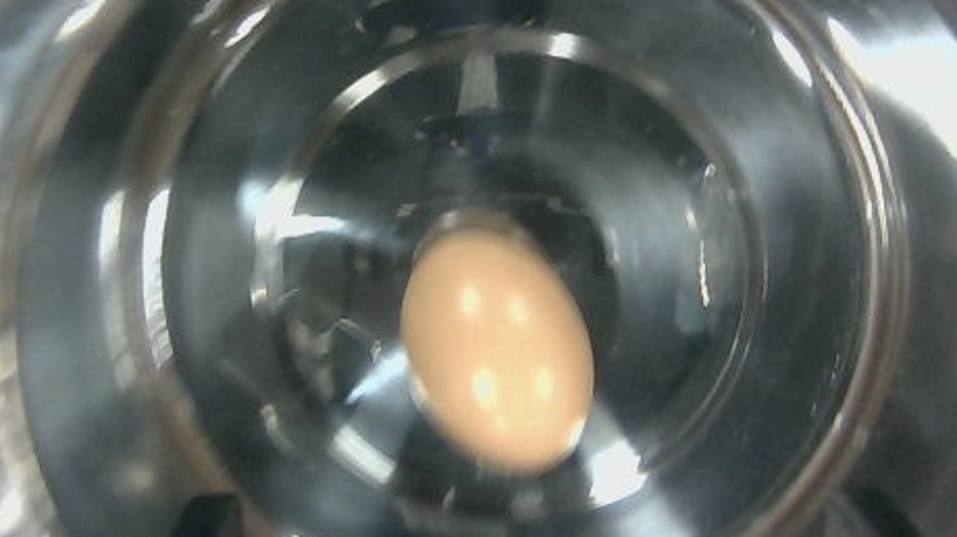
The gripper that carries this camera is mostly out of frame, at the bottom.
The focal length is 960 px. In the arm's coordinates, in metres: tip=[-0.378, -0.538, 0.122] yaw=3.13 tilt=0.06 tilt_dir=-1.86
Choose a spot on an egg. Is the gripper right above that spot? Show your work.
Egg: pixel (496, 338)
Where the gripper would land: (502, 394)
Gap right in the picture: about -0.002 m
Gap up in the picture: about 0.013 m
Picture right, in the arm's axes = (cos(yaw), sin(yaw)) = (cos(3.13), sin(3.13)) = (-1.000, 0.012)
Picture up, in the arm's axes = (-sin(yaw), cos(yaw)) = (-0.012, -1.000)
Move = gap right * picture right + gap up * picture up = -0.002 * (-1.000, 0.012) + 0.013 * (-0.012, -1.000) = (0.002, -0.013) m
Target = tip + move = (-0.378, -0.538) + (0.002, -0.013) = (-0.376, -0.551) m
Distance to move = sqrt(0.002^2 + (-0.013)^2) = 0.013 m
Lined up (within 0.02 m)? 0.013 < 0.02, so yes
